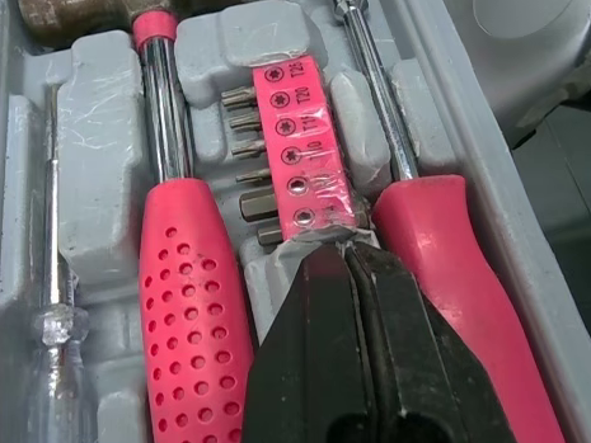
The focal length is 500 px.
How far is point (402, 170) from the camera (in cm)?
10.8
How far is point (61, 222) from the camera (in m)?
0.102
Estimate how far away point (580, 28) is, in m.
0.203
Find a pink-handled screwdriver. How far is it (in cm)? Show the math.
Pixel: (420, 213)
Edges: (384, 242), (467, 209)
Apparent span = sqrt((467 - 384)**2 + (242 - 209)**2) = 89 px
Physical span ~ 1.7 cm
Depth = focal length * physical span / apparent span = 500 * 1.7 / 89 = 9.6 cm
